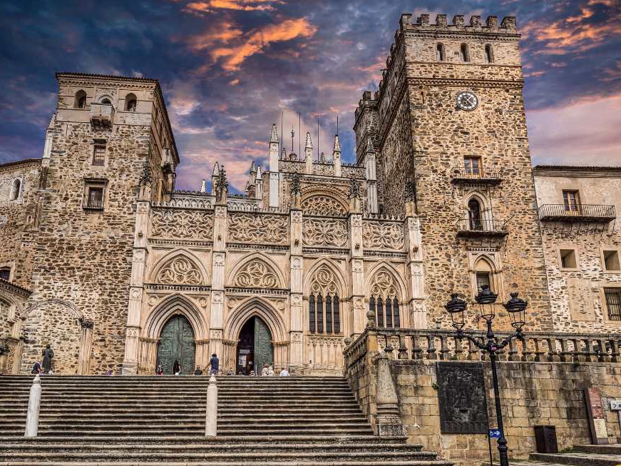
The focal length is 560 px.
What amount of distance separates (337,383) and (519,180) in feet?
57.9

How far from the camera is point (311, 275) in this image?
28977mm

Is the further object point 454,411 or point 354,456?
point 454,411

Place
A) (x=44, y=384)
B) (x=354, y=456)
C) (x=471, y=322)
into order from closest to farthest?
1. (x=354, y=456)
2. (x=44, y=384)
3. (x=471, y=322)

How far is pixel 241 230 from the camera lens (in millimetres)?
29116

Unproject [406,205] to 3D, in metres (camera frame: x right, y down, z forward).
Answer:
(5.24, -1.51, 30.44)

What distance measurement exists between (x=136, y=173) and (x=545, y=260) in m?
22.8

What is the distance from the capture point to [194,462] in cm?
1326

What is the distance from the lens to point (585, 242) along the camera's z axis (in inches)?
1219

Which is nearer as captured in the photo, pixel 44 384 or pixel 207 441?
pixel 207 441

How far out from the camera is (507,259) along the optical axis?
2975 centimetres

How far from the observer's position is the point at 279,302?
28.3 meters

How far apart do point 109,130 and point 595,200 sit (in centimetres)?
2779

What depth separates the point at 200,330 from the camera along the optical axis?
27.4 m

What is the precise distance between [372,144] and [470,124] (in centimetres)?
1363

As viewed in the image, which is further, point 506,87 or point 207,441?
point 506,87

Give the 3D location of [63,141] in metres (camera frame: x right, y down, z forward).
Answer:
(-13.57, -5.02, 31.35)

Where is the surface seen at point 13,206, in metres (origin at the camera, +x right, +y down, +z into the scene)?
(-21.79, -1.95, 42.15)

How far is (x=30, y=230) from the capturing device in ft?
133

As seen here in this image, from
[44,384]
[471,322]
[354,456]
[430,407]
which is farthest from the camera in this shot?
[471,322]

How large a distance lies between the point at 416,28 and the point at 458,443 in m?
24.6

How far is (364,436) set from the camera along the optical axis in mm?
15278

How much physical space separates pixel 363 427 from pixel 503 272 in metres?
16.2
